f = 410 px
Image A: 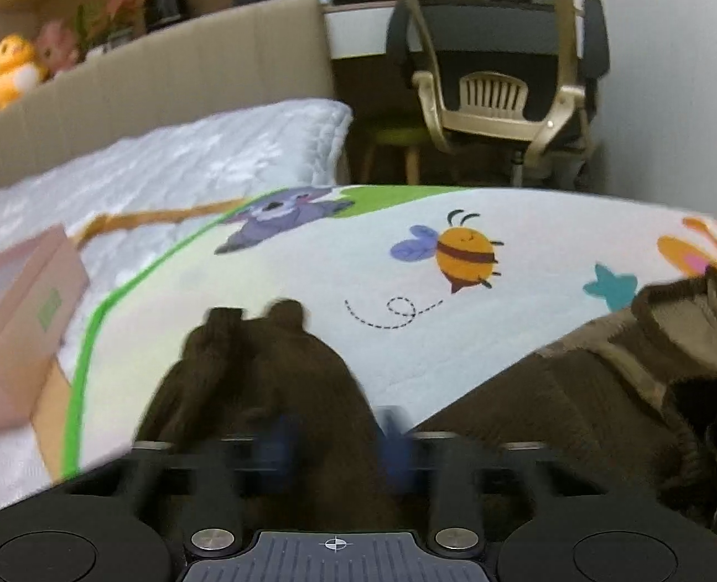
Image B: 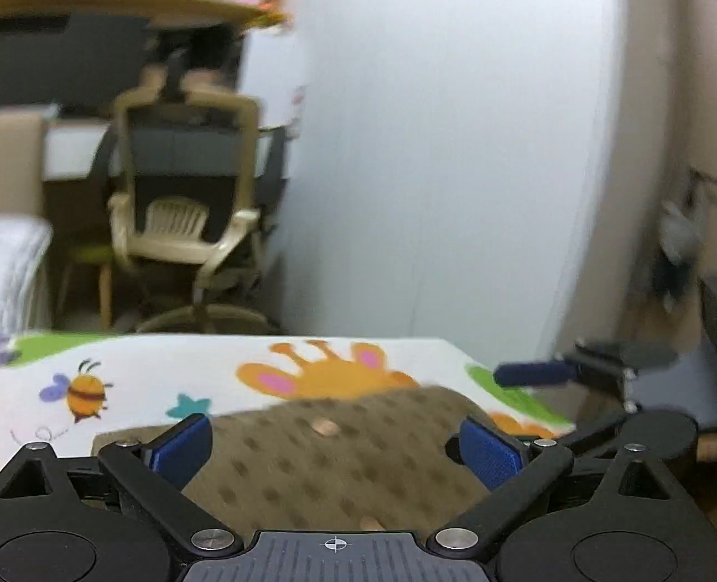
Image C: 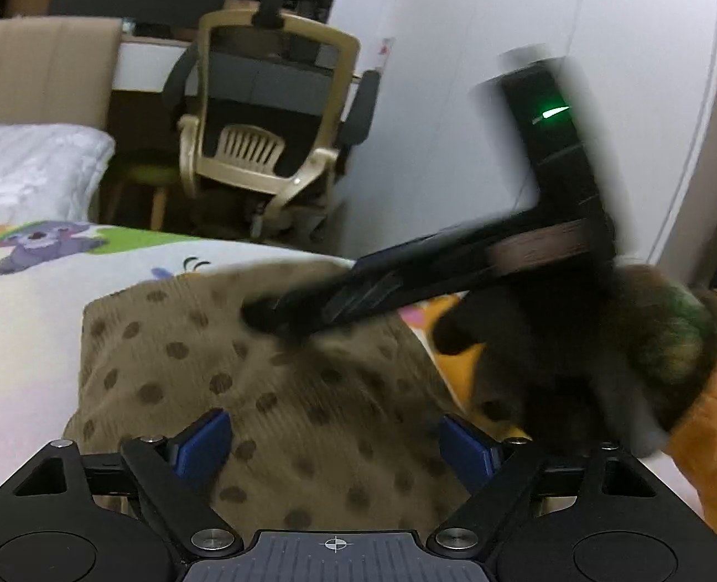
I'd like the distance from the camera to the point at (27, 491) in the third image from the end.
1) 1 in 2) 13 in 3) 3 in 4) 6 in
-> 4
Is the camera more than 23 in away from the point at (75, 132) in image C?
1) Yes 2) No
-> 1
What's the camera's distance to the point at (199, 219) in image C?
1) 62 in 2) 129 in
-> 1
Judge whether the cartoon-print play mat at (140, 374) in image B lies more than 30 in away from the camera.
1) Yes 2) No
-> 2
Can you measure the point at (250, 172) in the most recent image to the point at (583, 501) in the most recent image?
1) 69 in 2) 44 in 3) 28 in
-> 2
